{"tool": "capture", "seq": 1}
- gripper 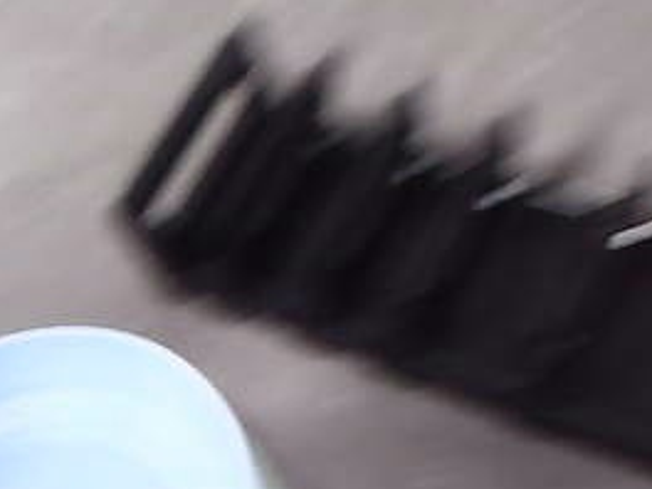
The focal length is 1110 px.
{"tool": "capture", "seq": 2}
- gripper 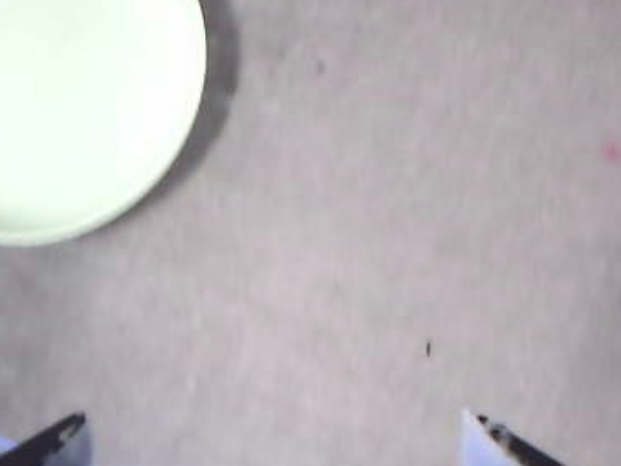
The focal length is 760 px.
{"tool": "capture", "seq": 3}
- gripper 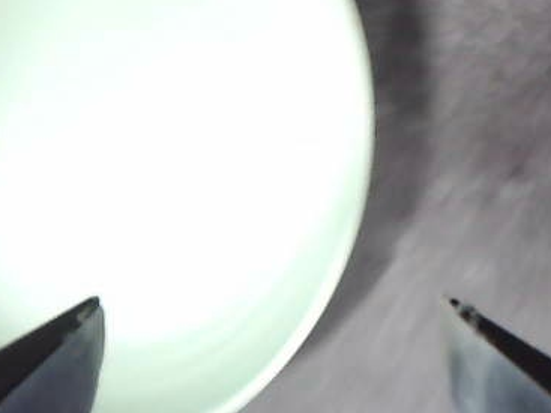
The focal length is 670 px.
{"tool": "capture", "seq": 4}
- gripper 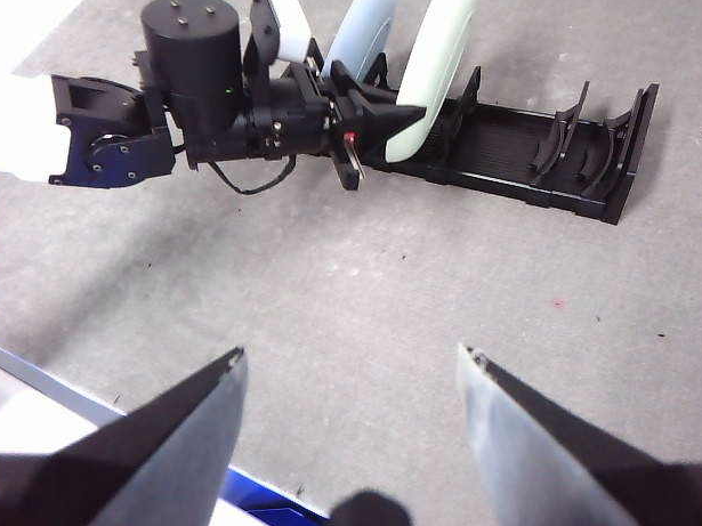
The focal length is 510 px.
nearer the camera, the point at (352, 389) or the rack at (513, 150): The point at (352, 389)
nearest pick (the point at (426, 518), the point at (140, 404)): The point at (426, 518)
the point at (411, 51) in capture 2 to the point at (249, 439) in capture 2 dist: 22.6 centimeters
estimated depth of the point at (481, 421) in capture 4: 11.6 centimeters
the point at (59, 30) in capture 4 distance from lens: 88.4 centimeters
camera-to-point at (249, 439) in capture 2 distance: 38.6 centimeters
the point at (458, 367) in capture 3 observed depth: 12.5 centimeters
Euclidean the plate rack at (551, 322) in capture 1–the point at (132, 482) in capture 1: 19.5 centimeters
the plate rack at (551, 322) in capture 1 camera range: 49.3 centimeters
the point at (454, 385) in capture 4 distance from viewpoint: 46.8 centimeters
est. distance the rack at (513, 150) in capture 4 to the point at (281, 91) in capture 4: 29.1 centimeters
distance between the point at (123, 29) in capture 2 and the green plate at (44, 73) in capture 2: 5.5 centimeters
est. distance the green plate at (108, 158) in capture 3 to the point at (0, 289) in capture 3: 6.8 centimeters
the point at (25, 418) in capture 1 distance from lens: 44.8 centimeters
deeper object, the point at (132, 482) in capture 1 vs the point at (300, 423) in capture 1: The point at (300, 423) in capture 1
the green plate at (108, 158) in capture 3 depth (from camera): 23.5 centimeters
